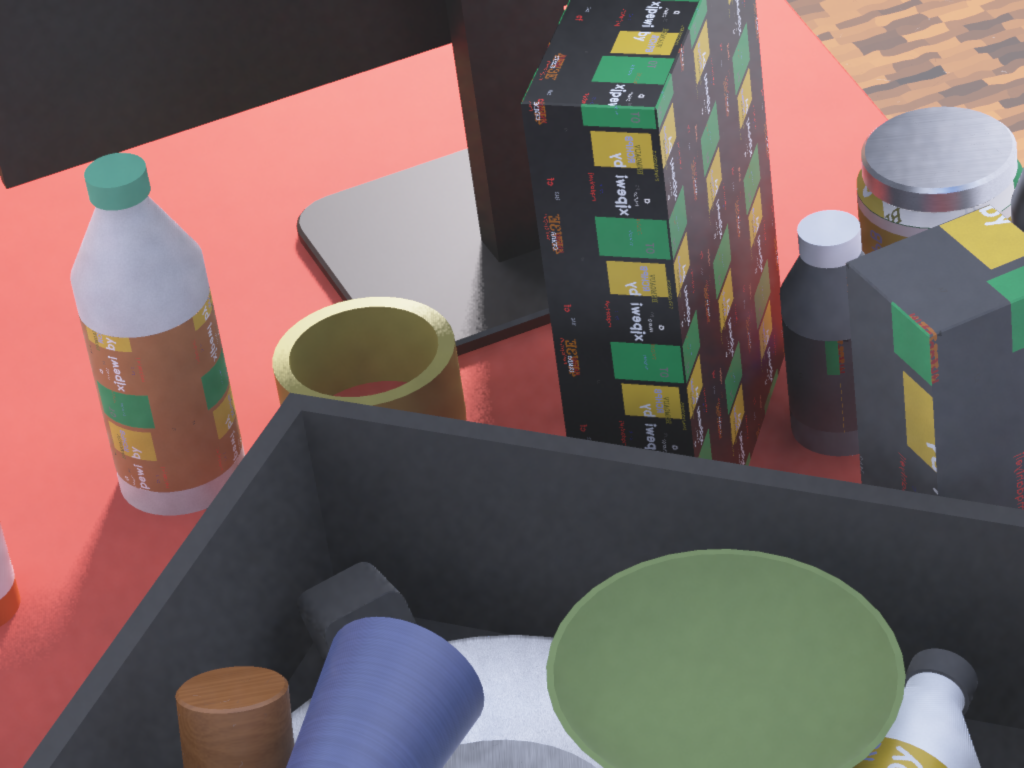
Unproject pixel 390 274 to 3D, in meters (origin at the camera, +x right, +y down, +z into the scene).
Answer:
(-0.065, -0.059, 1.825)

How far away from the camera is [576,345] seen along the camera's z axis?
1.53 meters

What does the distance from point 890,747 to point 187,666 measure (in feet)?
1.04

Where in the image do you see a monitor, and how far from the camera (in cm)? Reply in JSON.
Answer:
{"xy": [279, 49], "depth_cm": 172.8}

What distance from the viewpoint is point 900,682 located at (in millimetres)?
1383

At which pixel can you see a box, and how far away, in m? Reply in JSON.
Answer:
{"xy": [658, 224], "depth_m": 1.481}

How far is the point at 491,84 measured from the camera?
1.76m

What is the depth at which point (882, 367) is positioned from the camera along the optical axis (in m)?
1.47

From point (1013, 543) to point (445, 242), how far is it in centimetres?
49.9

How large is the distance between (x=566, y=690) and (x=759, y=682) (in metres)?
0.08

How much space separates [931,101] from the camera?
313.6cm

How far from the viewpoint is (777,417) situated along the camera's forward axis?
170.3 centimetres

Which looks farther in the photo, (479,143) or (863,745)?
(479,143)

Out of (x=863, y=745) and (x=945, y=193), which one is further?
(x=945, y=193)

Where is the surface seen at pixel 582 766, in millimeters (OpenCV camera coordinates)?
(31, 170, 1508)

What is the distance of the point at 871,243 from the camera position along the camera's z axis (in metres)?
1.71

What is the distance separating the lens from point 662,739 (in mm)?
1393

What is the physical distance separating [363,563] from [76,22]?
321 millimetres
